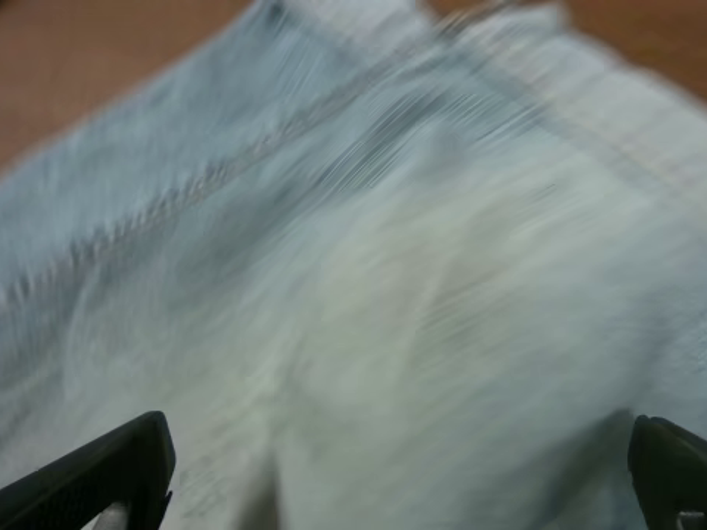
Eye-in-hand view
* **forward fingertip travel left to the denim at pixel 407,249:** 6.9 cm
